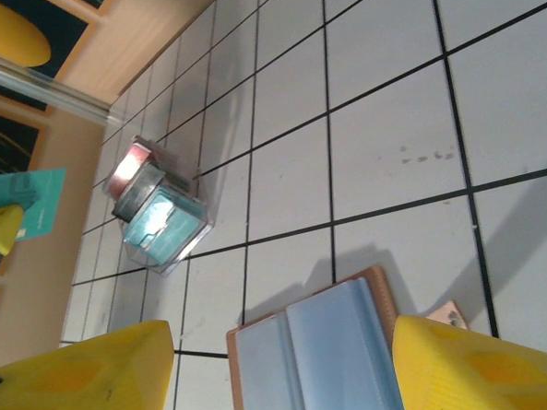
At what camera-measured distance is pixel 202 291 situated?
14.92 inches

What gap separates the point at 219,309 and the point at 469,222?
23.6 centimetres

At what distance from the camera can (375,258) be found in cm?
24.5

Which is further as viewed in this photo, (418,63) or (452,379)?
(418,63)

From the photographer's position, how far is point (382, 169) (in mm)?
260

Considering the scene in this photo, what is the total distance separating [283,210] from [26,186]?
8.31 inches

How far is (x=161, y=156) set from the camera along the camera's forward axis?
1.359 feet

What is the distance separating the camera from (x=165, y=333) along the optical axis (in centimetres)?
8.9

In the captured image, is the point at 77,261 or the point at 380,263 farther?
the point at 77,261

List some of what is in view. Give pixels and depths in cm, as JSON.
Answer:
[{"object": "teal card", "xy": [32, 203], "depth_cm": 30.1}]

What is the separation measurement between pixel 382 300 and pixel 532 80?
0.15 m

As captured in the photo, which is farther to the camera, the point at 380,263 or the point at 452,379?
the point at 380,263

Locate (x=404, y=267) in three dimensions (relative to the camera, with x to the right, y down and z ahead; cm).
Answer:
(8.2, 3.9, 22.9)

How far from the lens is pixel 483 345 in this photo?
0.236ft

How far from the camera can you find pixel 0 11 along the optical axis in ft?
2.08

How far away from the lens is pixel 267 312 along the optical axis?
304mm

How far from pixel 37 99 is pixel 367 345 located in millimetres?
875

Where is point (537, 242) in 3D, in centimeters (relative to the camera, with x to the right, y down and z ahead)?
(13.3, 1.9, 18.2)
